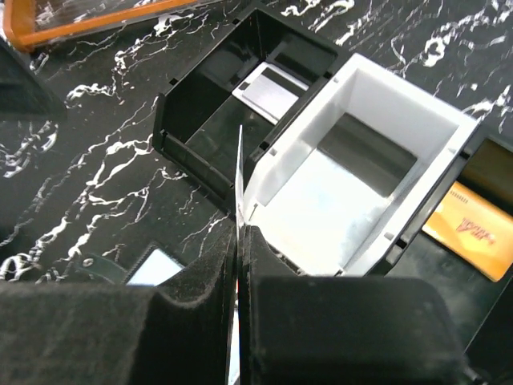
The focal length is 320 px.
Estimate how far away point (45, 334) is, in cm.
3.0
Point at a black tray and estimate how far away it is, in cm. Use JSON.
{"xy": [200, 116], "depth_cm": 35.8}
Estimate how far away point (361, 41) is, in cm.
38.5
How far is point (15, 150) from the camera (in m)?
0.39
